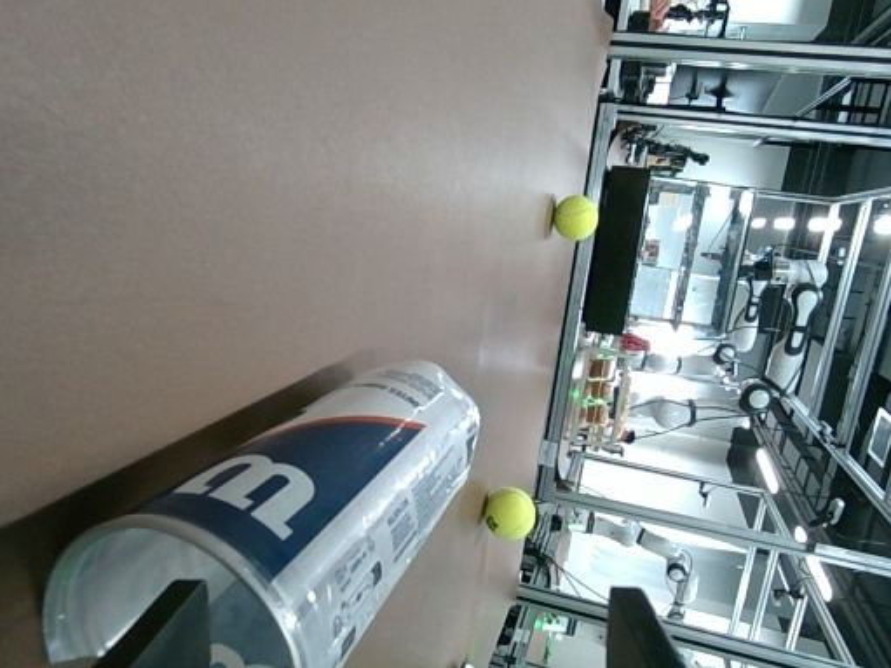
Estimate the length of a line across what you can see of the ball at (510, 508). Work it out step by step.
True size ≈ 6.7 cm
Endpoints: (510, 487), (510, 539)
Apparent size = 539 - 487 = 52 px
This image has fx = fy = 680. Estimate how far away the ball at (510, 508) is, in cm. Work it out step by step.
Distance from the camera = focal length * true size / apparent size = 680 * 6.7 / 52 = 87.6 cm
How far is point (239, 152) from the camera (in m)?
0.223
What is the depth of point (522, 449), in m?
1.177
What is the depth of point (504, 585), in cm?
129.9
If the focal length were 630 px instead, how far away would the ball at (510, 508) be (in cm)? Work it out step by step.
Distance from the camera = focal length * true size / apparent size = 630 * 6.7 / 52 = 81.2 cm
